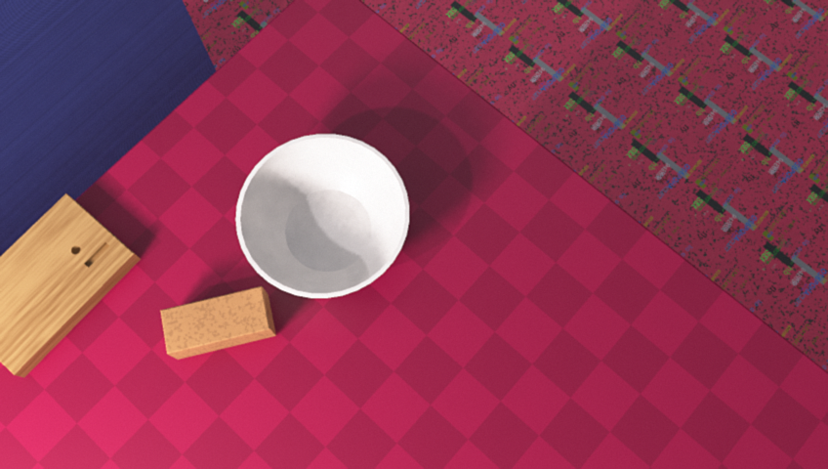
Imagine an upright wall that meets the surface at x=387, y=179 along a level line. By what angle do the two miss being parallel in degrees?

22

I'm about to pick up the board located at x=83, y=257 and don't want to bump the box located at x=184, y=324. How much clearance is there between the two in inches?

2

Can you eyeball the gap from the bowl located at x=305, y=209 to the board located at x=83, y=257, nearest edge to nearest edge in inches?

3

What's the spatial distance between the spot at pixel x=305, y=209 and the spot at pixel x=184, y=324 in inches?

5

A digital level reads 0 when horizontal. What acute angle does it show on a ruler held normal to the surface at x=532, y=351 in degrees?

90

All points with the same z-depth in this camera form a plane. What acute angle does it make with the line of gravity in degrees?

73

